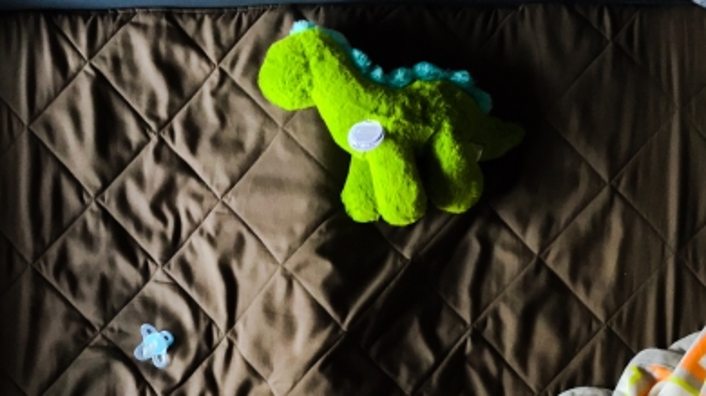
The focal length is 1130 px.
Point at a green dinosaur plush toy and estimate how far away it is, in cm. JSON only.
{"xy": [390, 123], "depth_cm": 118.9}
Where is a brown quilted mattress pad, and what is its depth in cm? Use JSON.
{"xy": [290, 295], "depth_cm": 127.9}
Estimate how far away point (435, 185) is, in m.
1.23
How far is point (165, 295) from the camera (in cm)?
130.4
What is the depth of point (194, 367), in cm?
130.2
